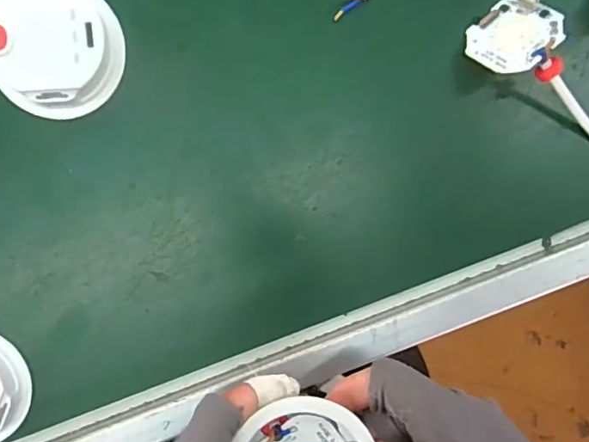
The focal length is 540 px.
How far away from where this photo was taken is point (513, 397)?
3.834 ft

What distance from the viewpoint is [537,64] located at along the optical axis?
1.013 ft

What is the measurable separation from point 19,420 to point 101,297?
3.35 inches

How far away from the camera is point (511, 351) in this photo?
1162 millimetres

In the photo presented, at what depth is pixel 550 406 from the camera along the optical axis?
1182mm

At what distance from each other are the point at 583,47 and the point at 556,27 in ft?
0.151

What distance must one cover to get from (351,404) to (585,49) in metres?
0.261

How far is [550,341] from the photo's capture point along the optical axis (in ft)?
3.815

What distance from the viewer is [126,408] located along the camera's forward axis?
315 millimetres

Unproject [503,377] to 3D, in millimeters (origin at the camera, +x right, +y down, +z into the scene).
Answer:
(462, 354, 1169)

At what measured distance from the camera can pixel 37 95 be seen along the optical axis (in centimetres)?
29.4

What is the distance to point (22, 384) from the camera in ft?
0.991

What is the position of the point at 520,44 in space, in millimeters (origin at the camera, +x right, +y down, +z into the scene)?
(126, -95, 317)

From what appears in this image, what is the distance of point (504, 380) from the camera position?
1.166m

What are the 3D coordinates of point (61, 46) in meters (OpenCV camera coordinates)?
(-0.121, -0.087, 0.290)
